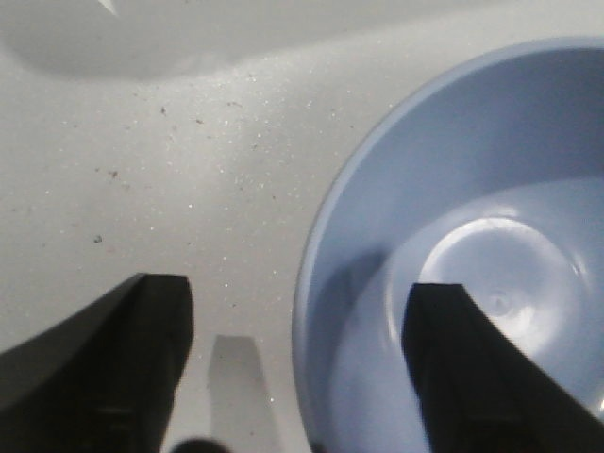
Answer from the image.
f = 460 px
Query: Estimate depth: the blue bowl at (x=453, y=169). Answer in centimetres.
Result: Around 14.5 cm.
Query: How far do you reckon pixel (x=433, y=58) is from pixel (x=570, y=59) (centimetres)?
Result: Roughly 6.0 cm.
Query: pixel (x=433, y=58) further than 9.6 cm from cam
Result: Yes.
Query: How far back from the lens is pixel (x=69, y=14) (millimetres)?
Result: 169 mm from the camera.
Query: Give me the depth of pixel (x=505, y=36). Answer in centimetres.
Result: That's 16.8 cm.
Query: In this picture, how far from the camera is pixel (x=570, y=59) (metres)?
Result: It's about 0.113 m away.
